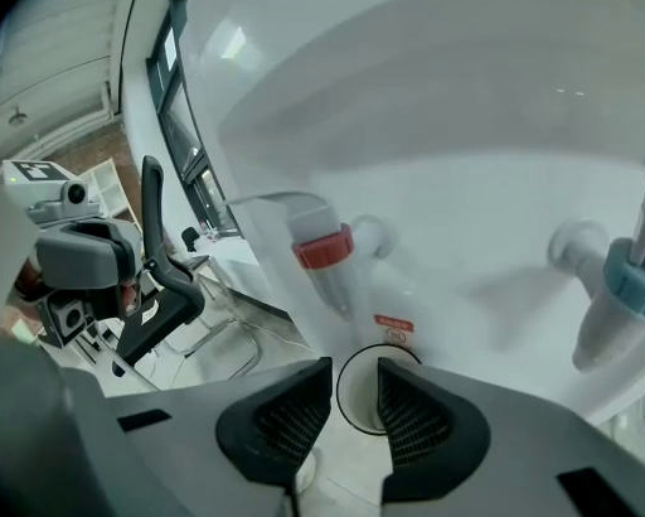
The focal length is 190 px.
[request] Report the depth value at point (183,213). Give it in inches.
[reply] Approx. 71.3 in
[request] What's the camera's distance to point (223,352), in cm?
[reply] Approx. 99.1 cm
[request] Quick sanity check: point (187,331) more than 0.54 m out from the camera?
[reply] Yes
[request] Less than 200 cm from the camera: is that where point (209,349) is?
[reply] Yes
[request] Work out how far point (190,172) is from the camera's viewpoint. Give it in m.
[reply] Approx. 1.528 m
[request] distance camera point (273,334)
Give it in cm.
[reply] Approx. 100.3 cm
